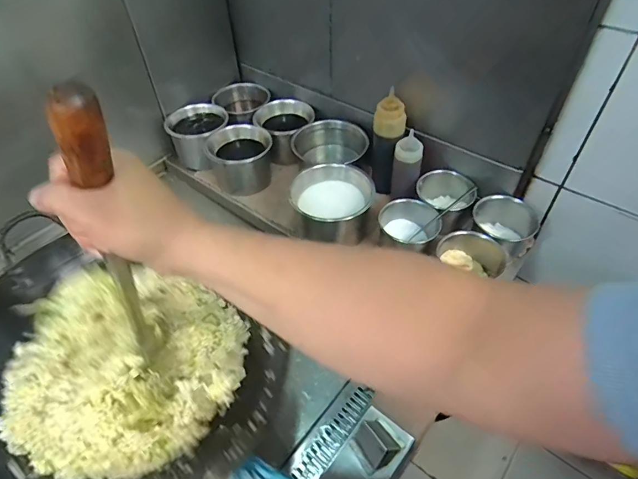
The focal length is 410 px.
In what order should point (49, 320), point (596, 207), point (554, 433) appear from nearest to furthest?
1. point (554, 433)
2. point (49, 320)
3. point (596, 207)

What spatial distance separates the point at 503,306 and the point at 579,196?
2.176 ft

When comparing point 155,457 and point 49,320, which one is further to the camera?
point 49,320

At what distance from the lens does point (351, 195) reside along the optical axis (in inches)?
33.19

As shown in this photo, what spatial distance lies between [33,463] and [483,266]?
0.757 metres

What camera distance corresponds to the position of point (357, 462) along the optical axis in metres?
0.595

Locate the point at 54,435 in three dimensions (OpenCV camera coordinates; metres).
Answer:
(-0.334, 0.247, 0.522)

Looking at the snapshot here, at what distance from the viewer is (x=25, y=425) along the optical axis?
0.526m

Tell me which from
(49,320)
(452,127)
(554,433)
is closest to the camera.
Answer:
(554,433)

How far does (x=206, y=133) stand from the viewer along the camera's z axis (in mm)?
969

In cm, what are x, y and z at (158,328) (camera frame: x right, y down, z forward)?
(-22.3, 12.4, 57.3)

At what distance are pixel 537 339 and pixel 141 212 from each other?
0.898 feet

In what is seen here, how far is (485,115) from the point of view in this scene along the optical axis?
0.819 m

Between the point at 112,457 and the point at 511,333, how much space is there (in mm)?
495

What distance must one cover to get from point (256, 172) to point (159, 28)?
20.52 inches

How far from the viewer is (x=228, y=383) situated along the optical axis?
497mm

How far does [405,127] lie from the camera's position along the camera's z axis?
0.854 m

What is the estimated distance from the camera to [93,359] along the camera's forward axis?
0.564 metres

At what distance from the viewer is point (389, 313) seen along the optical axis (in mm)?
292

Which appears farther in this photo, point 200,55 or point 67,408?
point 200,55

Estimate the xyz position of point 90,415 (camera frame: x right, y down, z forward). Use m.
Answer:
(-0.293, 0.227, 0.531)

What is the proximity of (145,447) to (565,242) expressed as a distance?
2.848 ft

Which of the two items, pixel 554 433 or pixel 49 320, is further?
pixel 49 320
